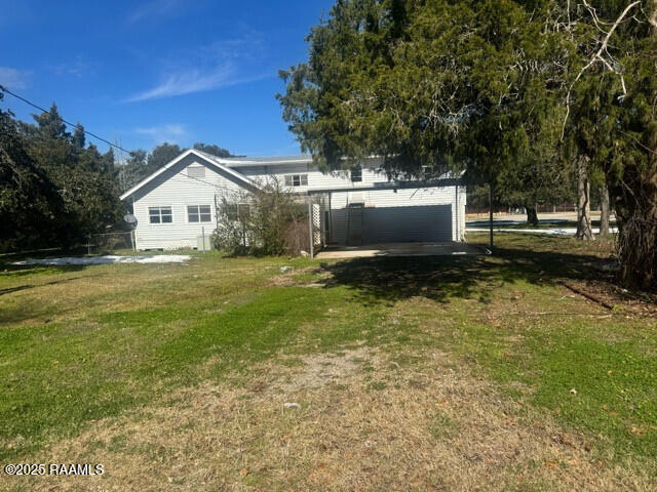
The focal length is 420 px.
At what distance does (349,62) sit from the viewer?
26.4ft

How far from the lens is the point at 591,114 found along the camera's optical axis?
19.4ft

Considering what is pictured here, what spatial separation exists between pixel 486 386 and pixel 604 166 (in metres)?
4.46

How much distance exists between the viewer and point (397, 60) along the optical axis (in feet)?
21.4

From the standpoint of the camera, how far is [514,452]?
2.87 m

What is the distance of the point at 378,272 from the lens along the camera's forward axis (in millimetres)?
11734

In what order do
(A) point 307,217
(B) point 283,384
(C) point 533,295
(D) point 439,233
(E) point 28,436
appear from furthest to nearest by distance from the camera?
(D) point 439,233
(A) point 307,217
(C) point 533,295
(B) point 283,384
(E) point 28,436

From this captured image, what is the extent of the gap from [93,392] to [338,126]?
6.05 m

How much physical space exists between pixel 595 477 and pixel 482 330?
3.28 m

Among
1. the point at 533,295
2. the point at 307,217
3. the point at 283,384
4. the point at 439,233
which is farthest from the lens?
the point at 439,233

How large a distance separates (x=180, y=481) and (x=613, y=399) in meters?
3.51

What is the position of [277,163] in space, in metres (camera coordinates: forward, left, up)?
(23.81, 2.90, 4.71)

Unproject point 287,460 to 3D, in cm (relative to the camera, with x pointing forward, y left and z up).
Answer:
(288, 28, -148)

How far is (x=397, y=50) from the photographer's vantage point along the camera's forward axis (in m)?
6.50

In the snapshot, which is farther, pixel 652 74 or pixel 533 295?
pixel 533 295

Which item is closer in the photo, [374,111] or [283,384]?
[283,384]

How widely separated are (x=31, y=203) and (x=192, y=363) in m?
15.3

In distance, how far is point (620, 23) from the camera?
657 centimetres

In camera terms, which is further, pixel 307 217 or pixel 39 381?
pixel 307 217

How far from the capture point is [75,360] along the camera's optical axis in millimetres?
5117

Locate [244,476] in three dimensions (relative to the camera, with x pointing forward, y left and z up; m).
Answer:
(2.72, 0.54, -1.50)

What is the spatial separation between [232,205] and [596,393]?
16.1 meters

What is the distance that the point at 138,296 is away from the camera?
375 inches
